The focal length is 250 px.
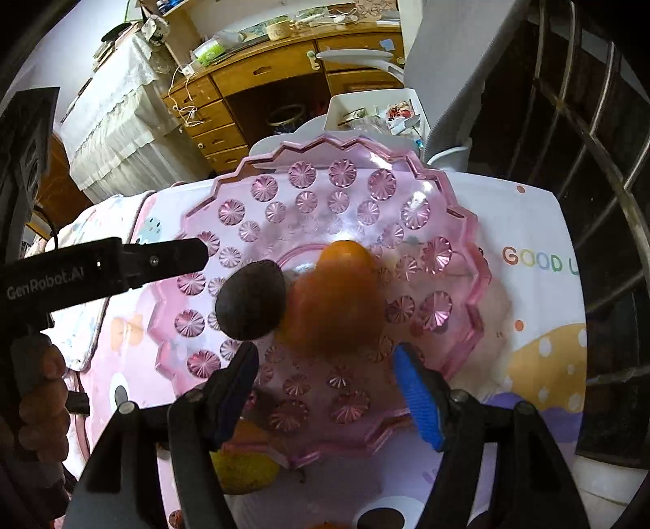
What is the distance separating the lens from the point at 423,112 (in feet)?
1.454

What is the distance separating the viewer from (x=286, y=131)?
1179 mm

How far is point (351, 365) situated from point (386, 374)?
0.030 meters

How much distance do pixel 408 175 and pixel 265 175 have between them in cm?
14.4

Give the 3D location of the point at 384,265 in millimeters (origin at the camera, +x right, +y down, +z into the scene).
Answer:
(51, -14, 215)

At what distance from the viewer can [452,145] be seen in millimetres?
330

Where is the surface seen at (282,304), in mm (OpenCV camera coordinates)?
(-33, 18, 189)

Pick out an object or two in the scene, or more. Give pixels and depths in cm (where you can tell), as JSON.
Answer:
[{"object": "pink cut-glass bowl", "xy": [365, 431]}, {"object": "dark avocado", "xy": [251, 301], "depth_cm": 17.8}, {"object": "yellow pear", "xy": [243, 468], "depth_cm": 12.5}, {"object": "blurred yellow-red apple", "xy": [337, 309]}]

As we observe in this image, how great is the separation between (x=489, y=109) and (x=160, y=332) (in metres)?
0.776

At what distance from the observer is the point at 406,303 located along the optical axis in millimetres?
183

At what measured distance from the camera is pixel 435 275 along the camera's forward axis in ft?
0.552

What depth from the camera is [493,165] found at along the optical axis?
23.55 inches

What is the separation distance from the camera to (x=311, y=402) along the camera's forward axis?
154mm

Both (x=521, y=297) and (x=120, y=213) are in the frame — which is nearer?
(x=521, y=297)

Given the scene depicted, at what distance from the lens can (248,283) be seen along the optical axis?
184 millimetres

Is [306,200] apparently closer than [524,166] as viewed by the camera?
Yes

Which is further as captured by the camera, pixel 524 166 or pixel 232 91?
pixel 232 91

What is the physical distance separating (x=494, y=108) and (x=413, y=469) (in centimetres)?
73.8
